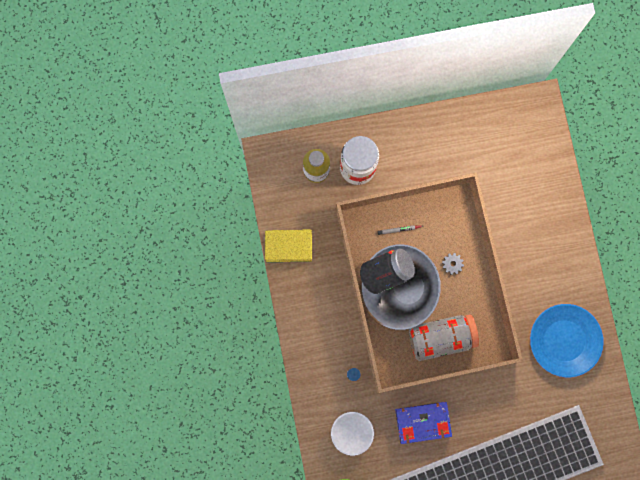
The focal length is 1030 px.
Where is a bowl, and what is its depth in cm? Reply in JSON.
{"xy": [352, 433], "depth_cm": 214.2}
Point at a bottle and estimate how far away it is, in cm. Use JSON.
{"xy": [316, 165], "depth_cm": 210.2}
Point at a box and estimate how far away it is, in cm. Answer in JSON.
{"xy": [423, 422], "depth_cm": 211.8}
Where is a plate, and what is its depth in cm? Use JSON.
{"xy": [566, 340], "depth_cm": 217.0}
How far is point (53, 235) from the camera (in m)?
3.02
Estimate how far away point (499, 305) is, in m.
2.18
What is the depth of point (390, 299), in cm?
217.8
